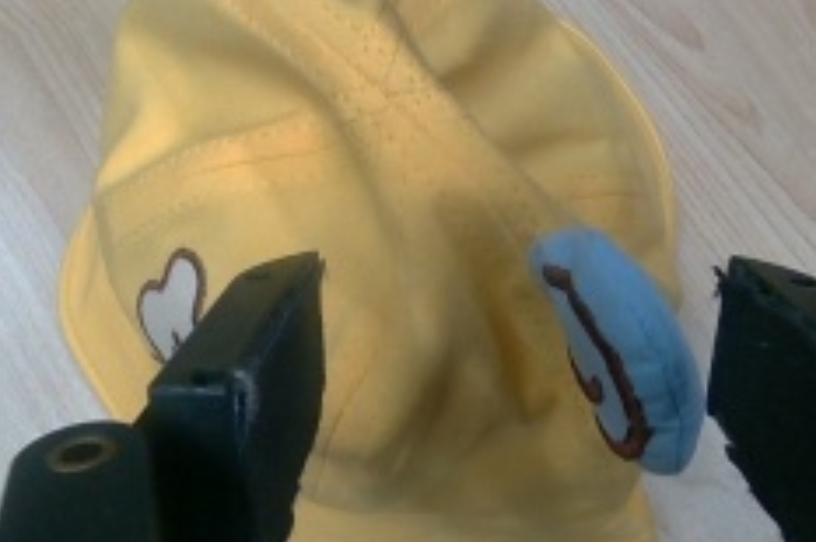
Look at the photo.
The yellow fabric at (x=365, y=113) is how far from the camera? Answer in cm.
In this image, the depth of the yellow fabric at (x=365, y=113) is roughly 13 cm.
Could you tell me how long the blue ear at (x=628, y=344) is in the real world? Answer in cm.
The true length of the blue ear at (x=628, y=344), not its pixel size, is 4 cm.
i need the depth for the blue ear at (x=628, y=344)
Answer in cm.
The picture puts the blue ear at (x=628, y=344) at a depth of 11 cm.
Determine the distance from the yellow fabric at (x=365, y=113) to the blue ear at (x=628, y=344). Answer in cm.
A straight line from the yellow fabric at (x=365, y=113) to the blue ear at (x=628, y=344) would be 6 cm long.
